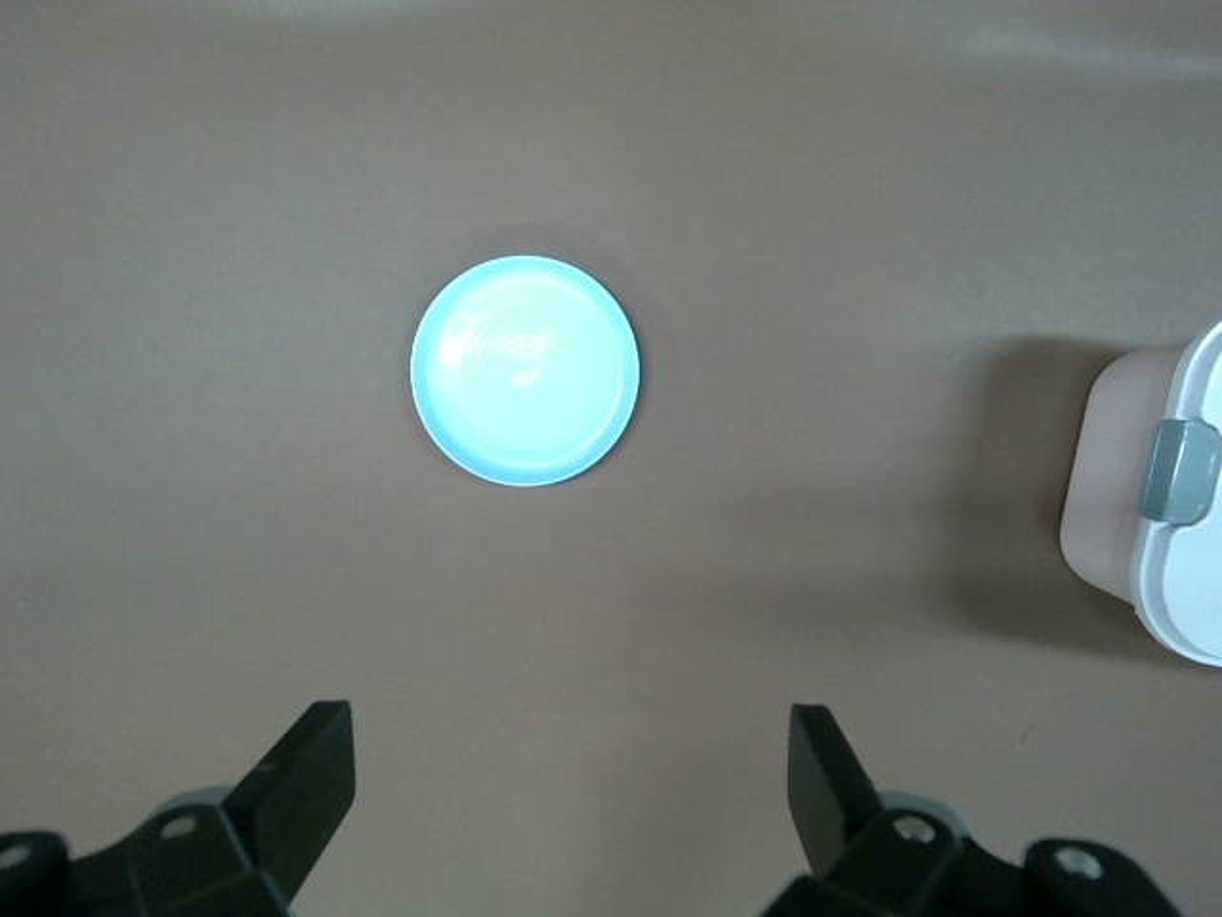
The width of the blue plate at (x=524, y=352) is 185 millimeters.
The range from the camera to the blue plate at (x=524, y=352) is 610 millimeters.
